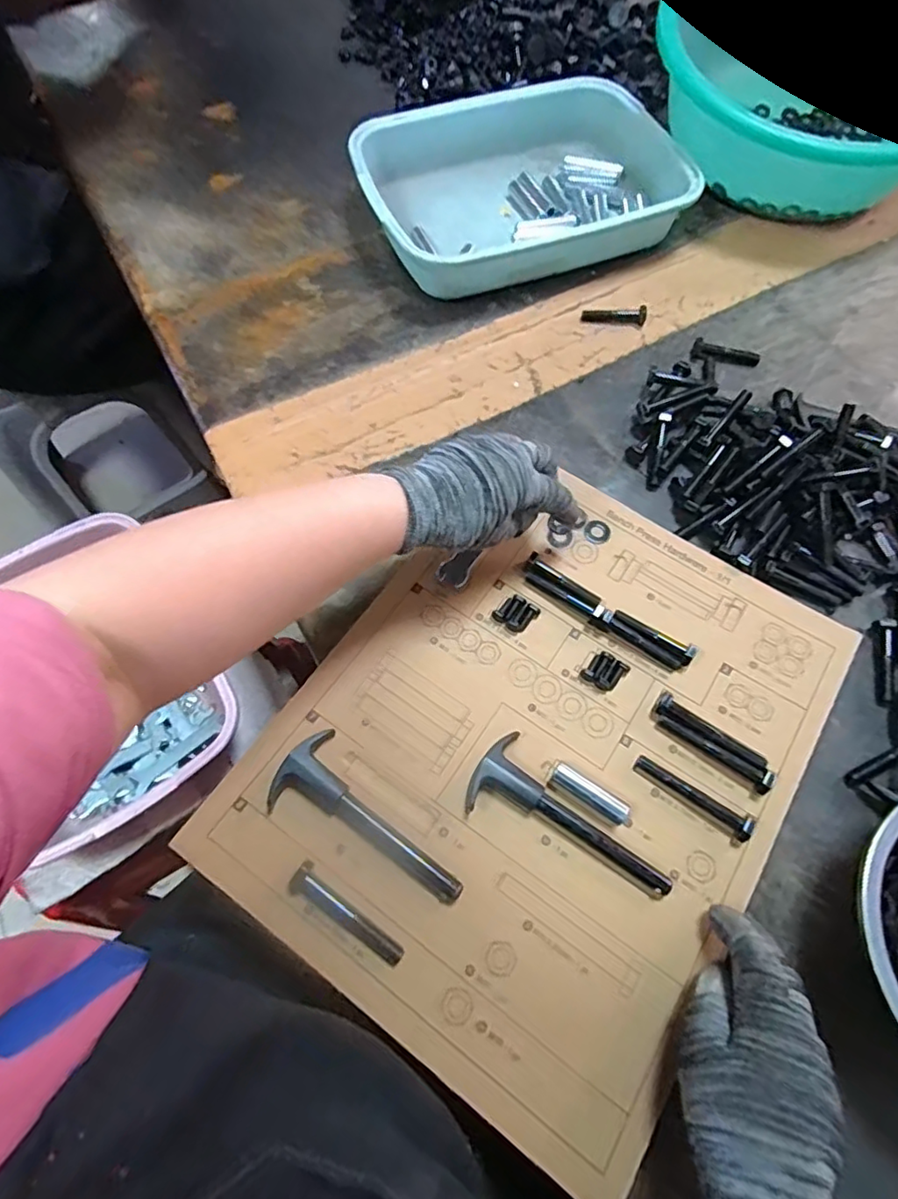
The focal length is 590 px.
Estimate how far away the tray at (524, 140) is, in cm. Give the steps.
Opposite edges: (375, 218), (676, 144)
Actual span: about 31.6 cm
Span in the image = sqrt((676 - 375)^2 + (218 - 144)^2) = 310 px
Distance = focal length * actual span / span in the image = 590 * 31.6 / 310 = 60.1 cm
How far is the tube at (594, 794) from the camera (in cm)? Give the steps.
Opposite edges: (551, 770), (630, 819)
Actual span: about 5.8 cm
Span in the image = sqrt((630 - 551)^2 + (819 - 770)^2) = 93 px
Distance = focal length * actual span / span in the image = 590 * 5.8 / 93 = 36.8 cm
